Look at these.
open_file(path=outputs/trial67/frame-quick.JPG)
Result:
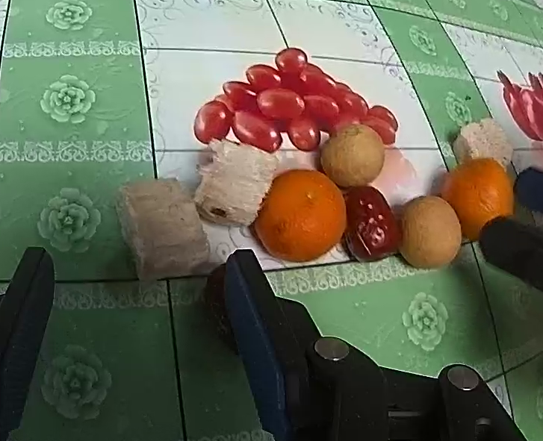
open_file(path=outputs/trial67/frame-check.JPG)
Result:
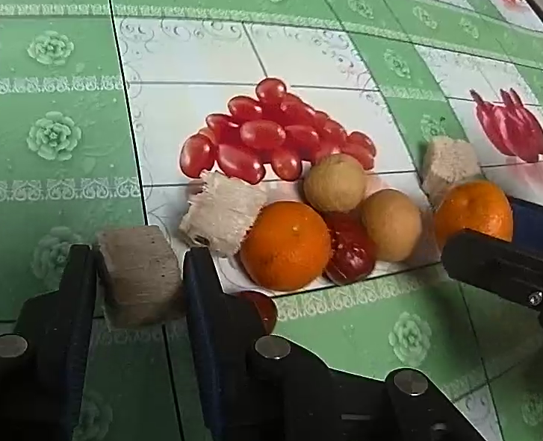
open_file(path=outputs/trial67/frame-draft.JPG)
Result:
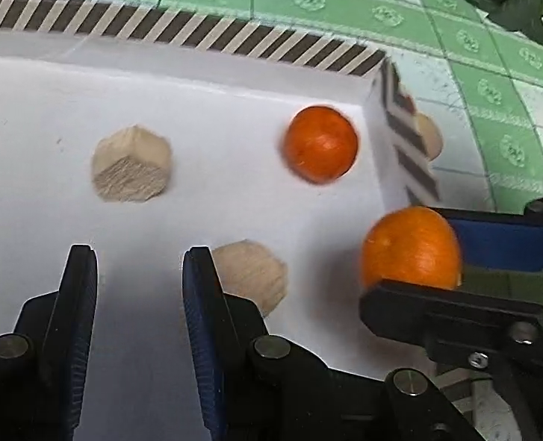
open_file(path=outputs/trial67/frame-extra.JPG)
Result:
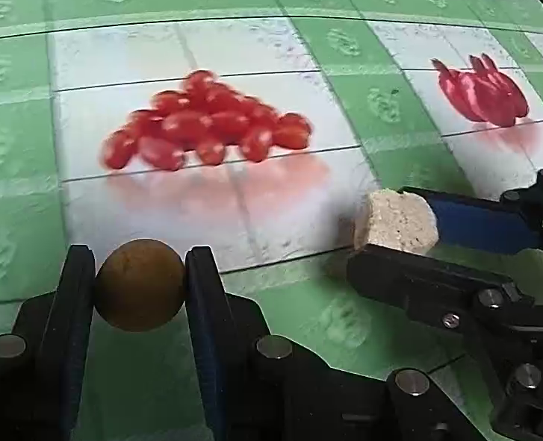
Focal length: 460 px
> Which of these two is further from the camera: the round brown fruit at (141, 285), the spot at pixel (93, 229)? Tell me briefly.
Probably the spot at pixel (93, 229).
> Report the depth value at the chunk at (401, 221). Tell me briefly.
The chunk at (401, 221) sits about 15.5 cm away.
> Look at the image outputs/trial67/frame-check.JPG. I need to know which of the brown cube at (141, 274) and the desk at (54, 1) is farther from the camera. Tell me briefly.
The desk, I'd say.
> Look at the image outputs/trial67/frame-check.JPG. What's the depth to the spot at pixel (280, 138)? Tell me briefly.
Approximately 19.6 cm.
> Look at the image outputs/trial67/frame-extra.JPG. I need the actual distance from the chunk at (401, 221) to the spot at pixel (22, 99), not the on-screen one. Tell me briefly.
It comes to 16.4 cm.
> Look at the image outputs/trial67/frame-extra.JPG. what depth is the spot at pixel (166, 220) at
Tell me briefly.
Around 17.0 cm.
